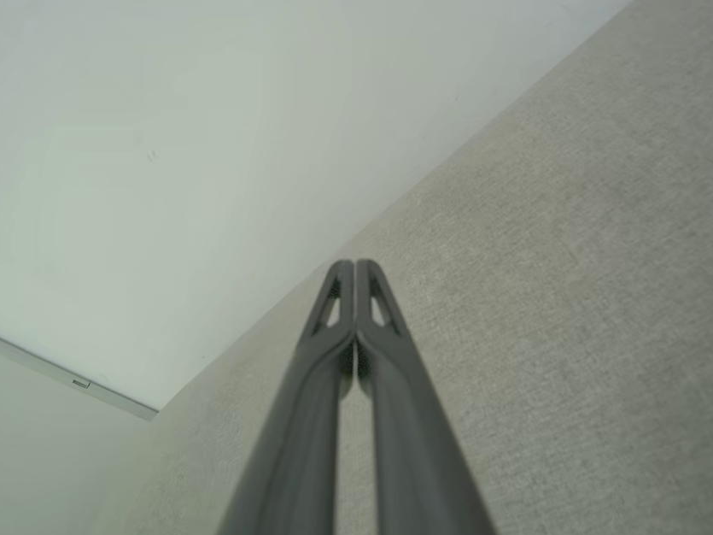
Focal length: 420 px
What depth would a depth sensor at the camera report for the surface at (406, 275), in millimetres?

The distance between the lens and the surface at (406, 275) is 332 mm.

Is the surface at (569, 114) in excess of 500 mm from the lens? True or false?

false

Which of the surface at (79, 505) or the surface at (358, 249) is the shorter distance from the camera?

Weighing the surface at (79, 505) against the surface at (358, 249) for camera distance, the nearer is the surface at (358, 249).

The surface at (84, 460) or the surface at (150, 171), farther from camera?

Checking the surface at (84, 460) against the surface at (150, 171), the farther from the camera turns out to be the surface at (84, 460).

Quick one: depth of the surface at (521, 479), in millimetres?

From where the picture was taken, the surface at (521, 479) is about 177 mm away.

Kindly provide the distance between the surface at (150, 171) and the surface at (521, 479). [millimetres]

The 3D distance between the surface at (150, 171) and the surface at (521, 479) comes to 652 mm.

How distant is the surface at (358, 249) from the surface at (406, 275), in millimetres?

The estimated distance from the surface at (358, 249) to the surface at (406, 275) is 122 mm.

